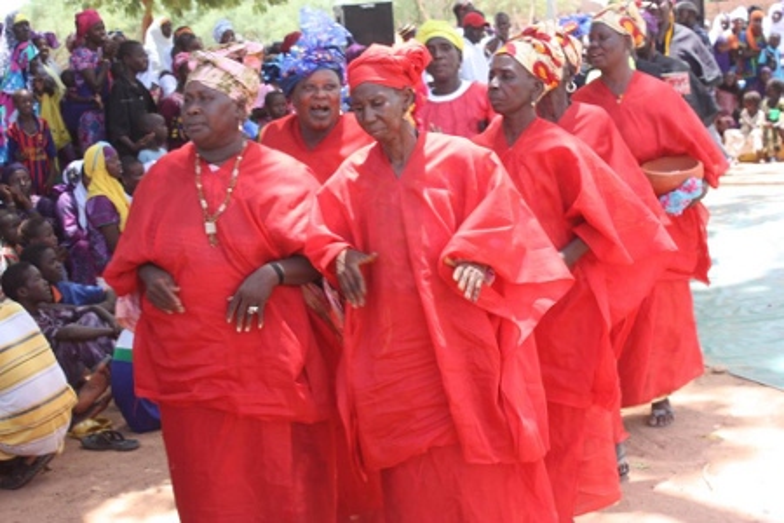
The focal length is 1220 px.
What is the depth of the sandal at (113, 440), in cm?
702.9
